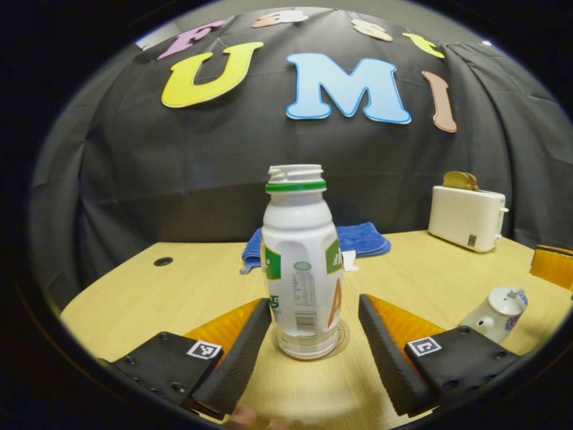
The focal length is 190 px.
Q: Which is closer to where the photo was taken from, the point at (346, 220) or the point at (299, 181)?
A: point at (299, 181)
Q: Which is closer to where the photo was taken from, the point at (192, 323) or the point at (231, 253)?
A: point at (192, 323)
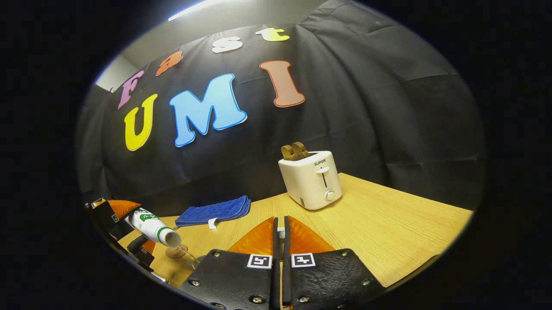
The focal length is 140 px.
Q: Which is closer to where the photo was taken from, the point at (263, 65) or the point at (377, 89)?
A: point at (377, 89)
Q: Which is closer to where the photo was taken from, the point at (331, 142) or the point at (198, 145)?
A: point at (198, 145)
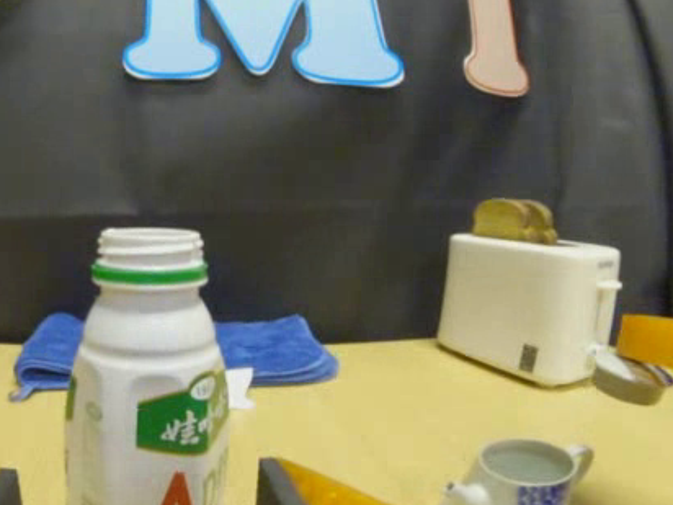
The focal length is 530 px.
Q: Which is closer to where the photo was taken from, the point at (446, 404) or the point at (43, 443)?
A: point at (43, 443)
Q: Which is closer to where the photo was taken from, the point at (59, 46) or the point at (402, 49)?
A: point at (59, 46)
